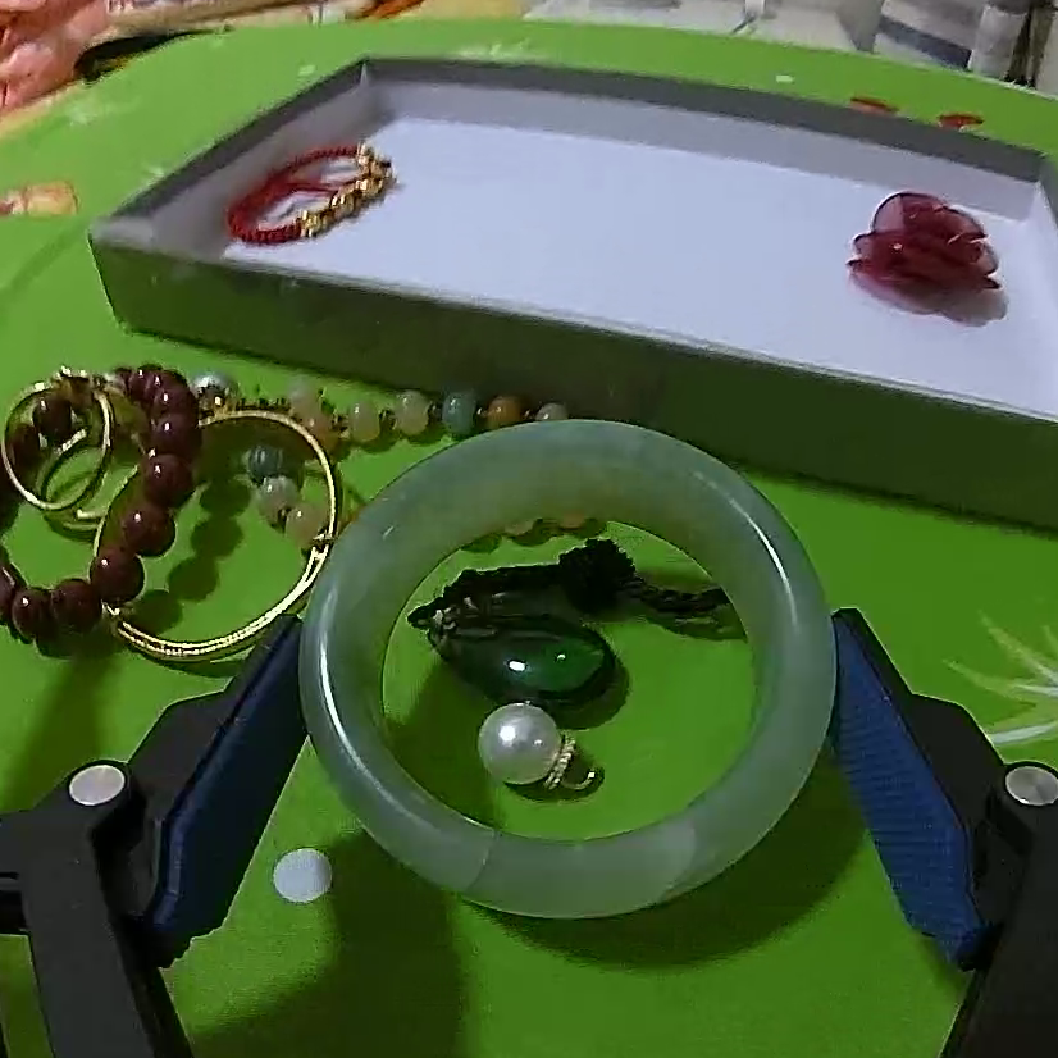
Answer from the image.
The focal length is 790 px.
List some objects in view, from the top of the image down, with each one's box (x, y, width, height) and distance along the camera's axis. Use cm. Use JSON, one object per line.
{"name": "red braided bracelet", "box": [227, 145, 166, 101], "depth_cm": 25.6}
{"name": "dark red flower ornament", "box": [849, 192, 150, 103], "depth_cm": 21.6}
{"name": "green stone pendant", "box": [432, 615, 185, 93], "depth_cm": 13.4}
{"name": "white pearl pendant", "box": [478, 703, 86, 83], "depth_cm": 11.9}

